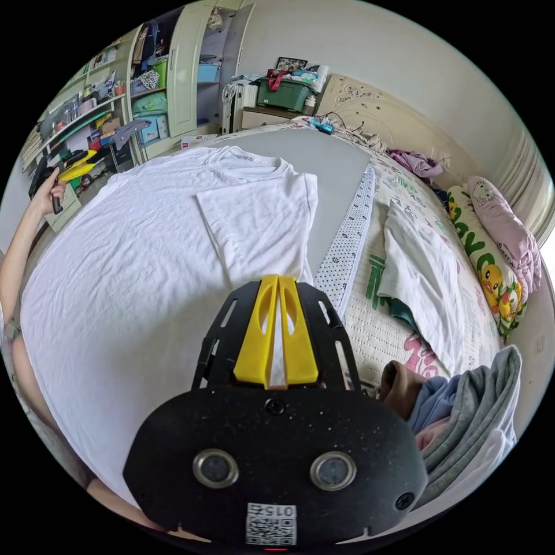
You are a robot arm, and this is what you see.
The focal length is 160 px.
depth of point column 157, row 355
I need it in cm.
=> About 12 centimeters.
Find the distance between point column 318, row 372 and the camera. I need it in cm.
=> The camera is 6 centimeters from point column 318, row 372.
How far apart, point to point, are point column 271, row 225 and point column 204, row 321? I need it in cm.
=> roughly 15 centimeters
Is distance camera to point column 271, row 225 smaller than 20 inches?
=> Yes
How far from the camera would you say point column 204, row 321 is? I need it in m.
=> Maybe 0.14 meters.
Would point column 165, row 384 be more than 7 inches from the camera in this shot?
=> No
